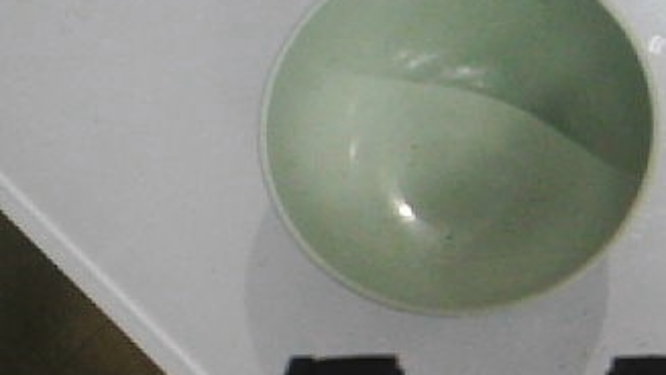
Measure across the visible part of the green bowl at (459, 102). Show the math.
Real size: about 12.9 cm
Edge pixels: (272, 190), (641, 67)
Size in the image = sqrt((641 - 272)^2 + (190 - 67)^2) = 389 px
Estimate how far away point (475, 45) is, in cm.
38.2
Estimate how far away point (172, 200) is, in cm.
39.4
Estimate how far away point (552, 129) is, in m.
0.38
